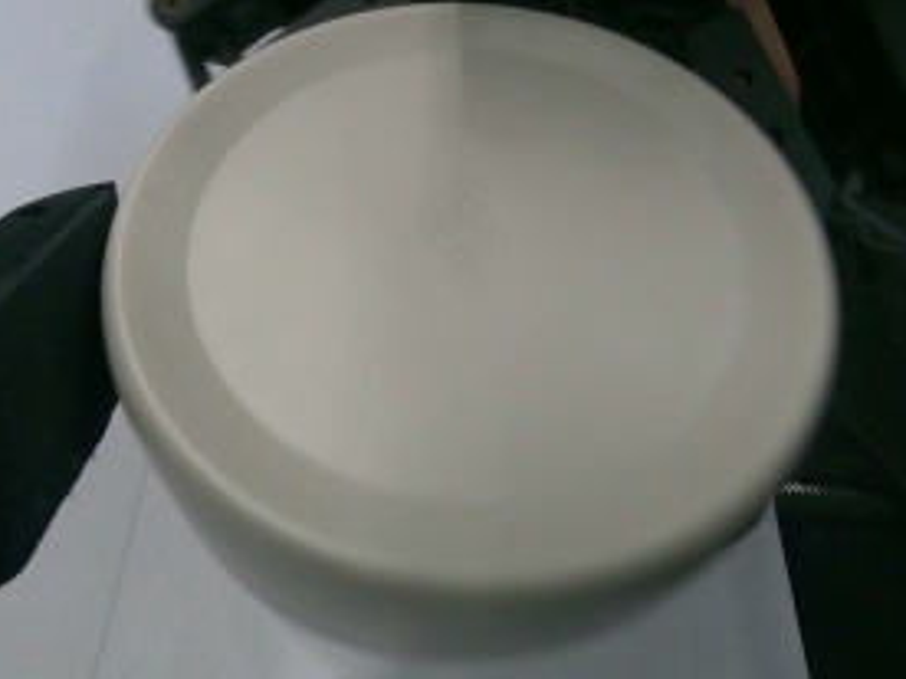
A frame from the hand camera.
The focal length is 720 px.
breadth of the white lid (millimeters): 79
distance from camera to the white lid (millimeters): 82
